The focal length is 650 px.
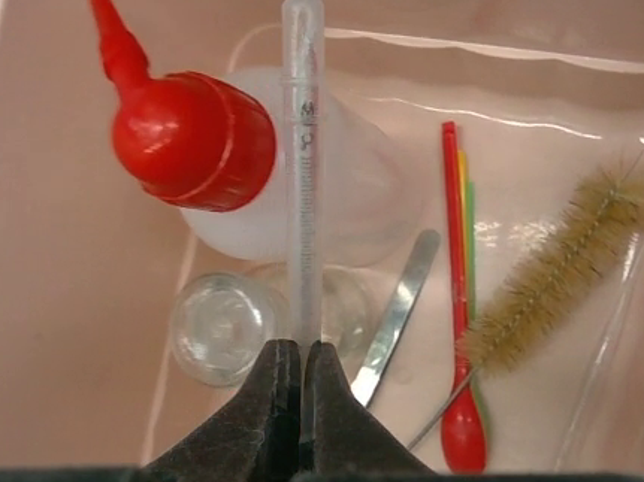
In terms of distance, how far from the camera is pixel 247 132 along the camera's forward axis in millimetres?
160

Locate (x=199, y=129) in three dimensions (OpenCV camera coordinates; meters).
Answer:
(-0.028, -0.025, 0.149)

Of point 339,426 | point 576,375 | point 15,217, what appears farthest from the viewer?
point 576,375

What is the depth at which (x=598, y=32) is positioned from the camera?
195mm

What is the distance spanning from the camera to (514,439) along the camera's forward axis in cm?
25.1

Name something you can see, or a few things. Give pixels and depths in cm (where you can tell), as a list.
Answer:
- flat metal strip (413,272): 27.4 cm
- thin clear tube (301,123)
- small brush (567,264): 24.4 cm
- glass vial (218,327)
- red spoon (460,429): 25.1 cm
- pink tub (36,302): 20.6 cm

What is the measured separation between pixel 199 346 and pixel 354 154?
3.14 inches

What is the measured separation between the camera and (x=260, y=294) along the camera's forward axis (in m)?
0.203

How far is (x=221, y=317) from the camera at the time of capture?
20.5 cm

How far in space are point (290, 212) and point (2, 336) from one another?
0.103 metres

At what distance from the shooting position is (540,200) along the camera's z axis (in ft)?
0.832

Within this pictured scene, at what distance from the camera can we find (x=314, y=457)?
0.081m

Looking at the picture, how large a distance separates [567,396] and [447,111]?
12.5cm

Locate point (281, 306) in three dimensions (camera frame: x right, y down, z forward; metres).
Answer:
(-0.013, 0.021, 0.204)

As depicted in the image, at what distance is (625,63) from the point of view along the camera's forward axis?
0.209m

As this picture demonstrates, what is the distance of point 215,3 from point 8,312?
12.8cm

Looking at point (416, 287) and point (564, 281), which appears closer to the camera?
point (564, 281)
